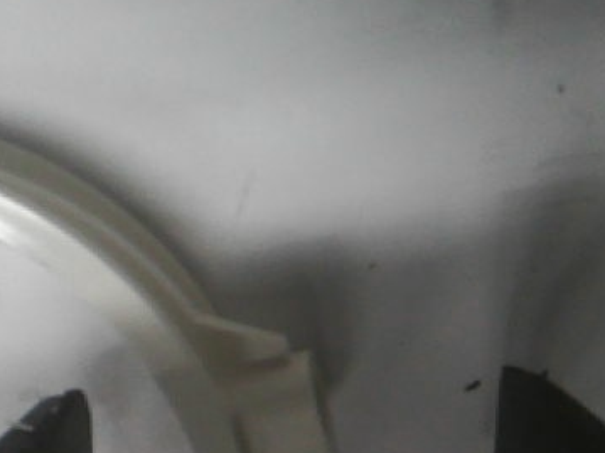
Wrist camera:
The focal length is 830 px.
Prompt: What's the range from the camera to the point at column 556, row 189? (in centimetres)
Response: 12.9 centimetres.

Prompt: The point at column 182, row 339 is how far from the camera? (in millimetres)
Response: 119 millimetres.

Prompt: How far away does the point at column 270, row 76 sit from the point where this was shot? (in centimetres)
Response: 12.5 centimetres.

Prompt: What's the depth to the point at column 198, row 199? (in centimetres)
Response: 13.0 centimetres.

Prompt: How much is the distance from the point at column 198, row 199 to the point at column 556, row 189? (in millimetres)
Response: 55 millimetres.

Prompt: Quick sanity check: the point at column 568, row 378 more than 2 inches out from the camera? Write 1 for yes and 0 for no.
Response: 1

